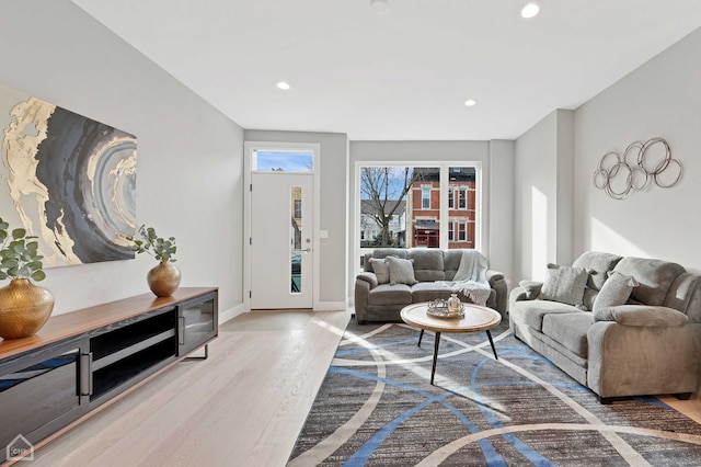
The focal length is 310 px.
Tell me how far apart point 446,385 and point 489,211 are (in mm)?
3391

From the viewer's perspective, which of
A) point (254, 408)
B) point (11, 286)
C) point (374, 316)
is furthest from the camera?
point (374, 316)

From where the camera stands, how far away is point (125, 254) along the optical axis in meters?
2.40

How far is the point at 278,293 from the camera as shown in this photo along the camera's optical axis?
4555 mm

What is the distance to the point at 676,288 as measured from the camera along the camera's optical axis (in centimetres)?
227

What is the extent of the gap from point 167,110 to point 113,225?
4.15ft

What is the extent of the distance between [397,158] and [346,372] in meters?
3.57

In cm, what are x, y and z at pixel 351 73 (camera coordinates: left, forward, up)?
(-1, 288, 150)

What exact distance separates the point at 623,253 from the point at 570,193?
102 centimetres

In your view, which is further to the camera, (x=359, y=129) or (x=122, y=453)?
(x=359, y=129)

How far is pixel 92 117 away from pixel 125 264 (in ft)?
3.65

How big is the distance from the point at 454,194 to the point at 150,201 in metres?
4.30

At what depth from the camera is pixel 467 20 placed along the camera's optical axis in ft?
7.06

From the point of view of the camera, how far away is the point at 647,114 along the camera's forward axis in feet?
9.00

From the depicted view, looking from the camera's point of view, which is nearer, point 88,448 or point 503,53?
point 88,448

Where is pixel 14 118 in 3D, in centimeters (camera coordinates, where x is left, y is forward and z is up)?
(184, 167, 63)

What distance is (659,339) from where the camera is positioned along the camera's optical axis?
2072 millimetres

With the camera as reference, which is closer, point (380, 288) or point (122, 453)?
point (122, 453)

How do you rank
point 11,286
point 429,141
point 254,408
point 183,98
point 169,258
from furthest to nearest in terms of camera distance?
point 429,141 > point 183,98 > point 169,258 > point 254,408 > point 11,286

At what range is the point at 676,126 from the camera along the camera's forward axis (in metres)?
2.50

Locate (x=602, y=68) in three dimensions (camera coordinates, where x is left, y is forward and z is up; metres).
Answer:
(-2.32, 2.81, 1.52)

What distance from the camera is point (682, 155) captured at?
2459 millimetres

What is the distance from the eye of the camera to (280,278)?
4.55 metres
